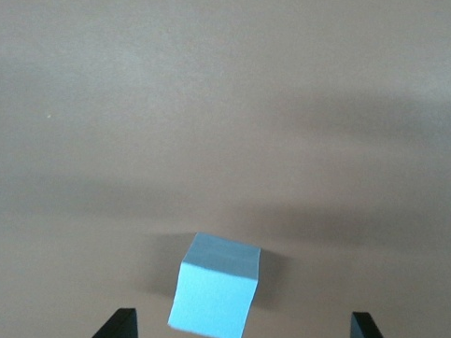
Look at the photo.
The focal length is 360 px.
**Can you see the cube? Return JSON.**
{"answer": true}

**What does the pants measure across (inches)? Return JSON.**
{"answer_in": null}

